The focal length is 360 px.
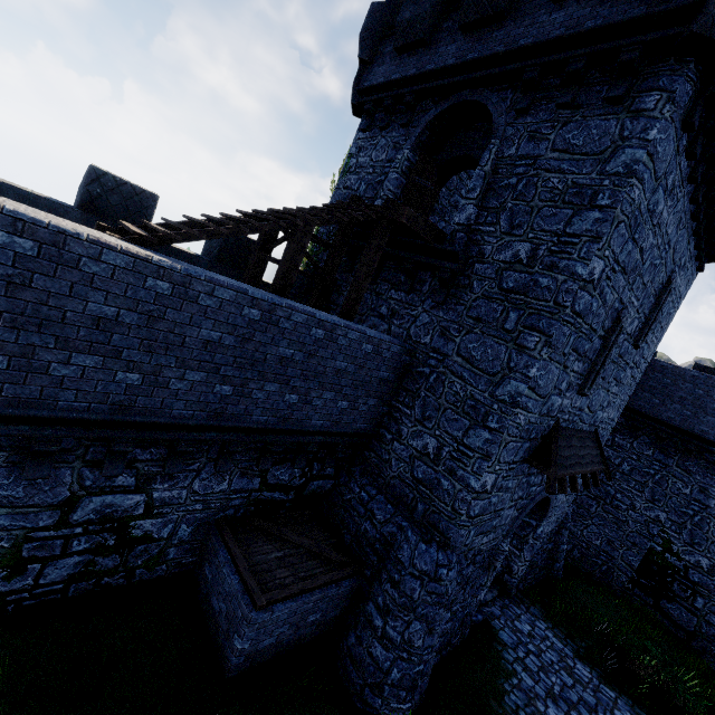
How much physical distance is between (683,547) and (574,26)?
19.4 metres

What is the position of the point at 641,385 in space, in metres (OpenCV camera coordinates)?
(13.43, 1.35, 16.89)

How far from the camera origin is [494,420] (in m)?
7.75

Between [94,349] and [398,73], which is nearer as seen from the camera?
[94,349]

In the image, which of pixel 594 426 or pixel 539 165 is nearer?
pixel 539 165

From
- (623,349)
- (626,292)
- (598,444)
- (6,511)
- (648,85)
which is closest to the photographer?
(6,511)

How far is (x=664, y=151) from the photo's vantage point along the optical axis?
700cm

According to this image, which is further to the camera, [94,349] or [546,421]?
[546,421]

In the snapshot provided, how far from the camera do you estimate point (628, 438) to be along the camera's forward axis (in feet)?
56.6

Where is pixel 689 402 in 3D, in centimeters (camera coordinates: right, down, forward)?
(1453, 198, 1563)

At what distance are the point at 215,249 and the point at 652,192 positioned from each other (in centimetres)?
1034

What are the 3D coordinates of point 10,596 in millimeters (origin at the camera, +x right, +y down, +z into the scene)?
(-5883, 4045, 6062)

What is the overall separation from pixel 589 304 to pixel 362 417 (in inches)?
226

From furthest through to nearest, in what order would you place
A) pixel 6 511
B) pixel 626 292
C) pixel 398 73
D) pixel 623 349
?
1. pixel 398 73
2. pixel 623 349
3. pixel 626 292
4. pixel 6 511

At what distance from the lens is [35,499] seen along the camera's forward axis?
575 centimetres

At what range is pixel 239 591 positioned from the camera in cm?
686

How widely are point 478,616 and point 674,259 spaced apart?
12.1m

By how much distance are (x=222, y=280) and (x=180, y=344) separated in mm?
1232

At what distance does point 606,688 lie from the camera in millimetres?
10094

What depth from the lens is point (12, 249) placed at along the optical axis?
4176mm

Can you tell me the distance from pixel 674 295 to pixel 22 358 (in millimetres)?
16916

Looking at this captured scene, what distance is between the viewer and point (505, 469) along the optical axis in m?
8.21

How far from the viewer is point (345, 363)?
321 inches
